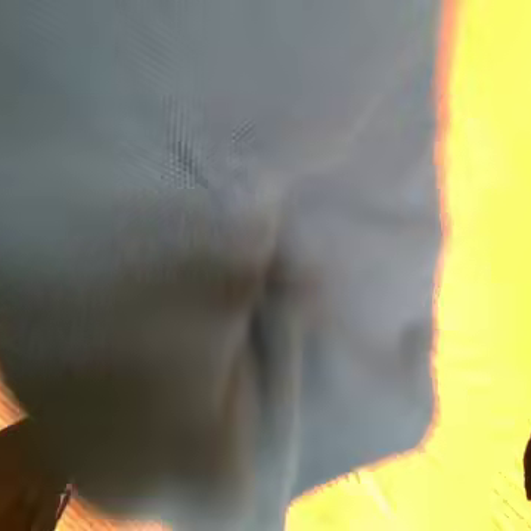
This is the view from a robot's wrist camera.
The distance separating the garment near (219, 214) from the fingertips is 176 millimeters.
